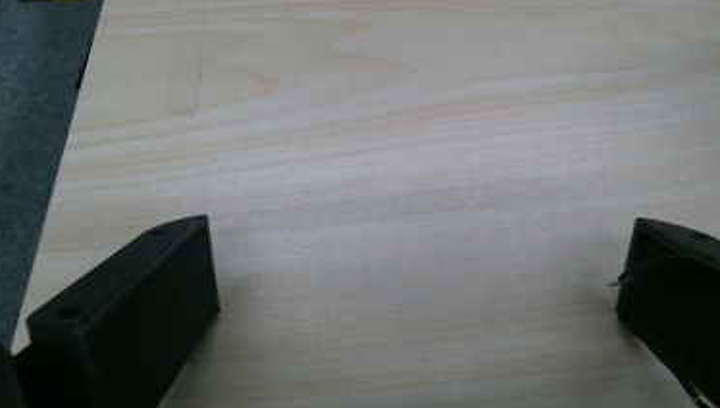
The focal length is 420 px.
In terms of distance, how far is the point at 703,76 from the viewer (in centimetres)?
12.5

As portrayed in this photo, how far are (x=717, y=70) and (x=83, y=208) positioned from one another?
0.629ft

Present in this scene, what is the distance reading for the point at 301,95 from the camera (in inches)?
5.08

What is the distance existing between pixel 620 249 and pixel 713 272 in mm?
40

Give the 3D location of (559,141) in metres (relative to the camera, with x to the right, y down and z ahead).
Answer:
(0.057, -0.018, 0.117)

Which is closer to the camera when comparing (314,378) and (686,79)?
(314,378)

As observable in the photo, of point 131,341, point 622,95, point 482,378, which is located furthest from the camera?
point 622,95

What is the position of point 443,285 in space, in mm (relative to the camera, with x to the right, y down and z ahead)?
(21, 20, 101)

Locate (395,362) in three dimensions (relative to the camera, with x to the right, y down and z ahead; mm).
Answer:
(8, 36, 94)

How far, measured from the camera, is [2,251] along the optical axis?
741 mm

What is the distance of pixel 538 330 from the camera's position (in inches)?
3.74

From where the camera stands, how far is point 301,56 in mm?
136

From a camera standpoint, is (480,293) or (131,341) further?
(480,293)

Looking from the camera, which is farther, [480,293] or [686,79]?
[686,79]

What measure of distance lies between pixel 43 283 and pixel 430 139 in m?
0.107

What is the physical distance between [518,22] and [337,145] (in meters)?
0.077

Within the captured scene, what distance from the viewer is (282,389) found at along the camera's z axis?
9.3 cm

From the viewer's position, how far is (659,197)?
10.8 cm

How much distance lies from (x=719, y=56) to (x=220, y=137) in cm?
15.8

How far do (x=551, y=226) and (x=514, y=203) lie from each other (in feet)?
0.036

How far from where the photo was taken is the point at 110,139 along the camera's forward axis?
0.125 m

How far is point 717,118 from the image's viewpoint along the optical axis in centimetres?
11.8

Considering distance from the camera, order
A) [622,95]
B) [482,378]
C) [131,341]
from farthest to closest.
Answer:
[622,95] → [482,378] → [131,341]
